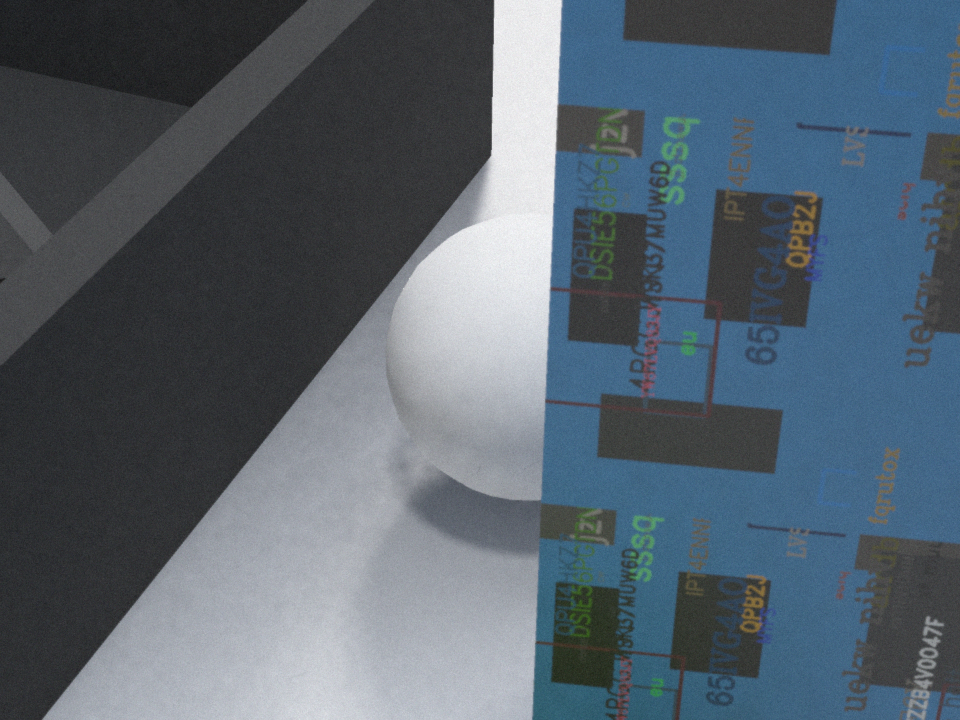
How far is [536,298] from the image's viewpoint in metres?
0.36

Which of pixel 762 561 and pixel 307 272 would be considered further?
pixel 307 272

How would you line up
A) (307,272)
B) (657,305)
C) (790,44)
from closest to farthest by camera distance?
(790,44) → (657,305) → (307,272)

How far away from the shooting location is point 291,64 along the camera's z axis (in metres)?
0.39

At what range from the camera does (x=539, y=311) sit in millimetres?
363

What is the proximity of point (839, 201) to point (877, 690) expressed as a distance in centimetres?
7.6

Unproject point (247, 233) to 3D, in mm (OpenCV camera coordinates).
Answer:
(-45, -25, 382)

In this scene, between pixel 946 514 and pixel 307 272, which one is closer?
pixel 946 514

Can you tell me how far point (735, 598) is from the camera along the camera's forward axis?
25.5cm

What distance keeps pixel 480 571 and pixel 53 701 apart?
0.09 m

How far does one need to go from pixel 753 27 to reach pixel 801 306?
36 mm

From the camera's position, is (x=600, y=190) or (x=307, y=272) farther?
(x=307, y=272)

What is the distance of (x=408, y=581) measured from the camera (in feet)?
1.24

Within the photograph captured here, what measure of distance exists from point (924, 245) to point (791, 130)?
0.02 m

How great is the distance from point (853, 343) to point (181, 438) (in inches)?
7.02

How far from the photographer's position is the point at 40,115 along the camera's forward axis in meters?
0.52

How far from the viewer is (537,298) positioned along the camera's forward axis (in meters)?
0.36

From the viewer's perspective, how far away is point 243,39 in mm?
504

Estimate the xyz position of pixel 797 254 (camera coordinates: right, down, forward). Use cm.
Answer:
(3.6, -1.2, 22.3)

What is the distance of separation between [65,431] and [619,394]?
0.422ft

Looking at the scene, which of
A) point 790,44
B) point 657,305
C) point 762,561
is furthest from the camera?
point 762,561

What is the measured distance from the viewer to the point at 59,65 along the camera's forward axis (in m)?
0.53

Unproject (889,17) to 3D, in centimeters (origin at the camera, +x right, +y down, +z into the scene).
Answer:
(4.3, -3.6, 20.4)
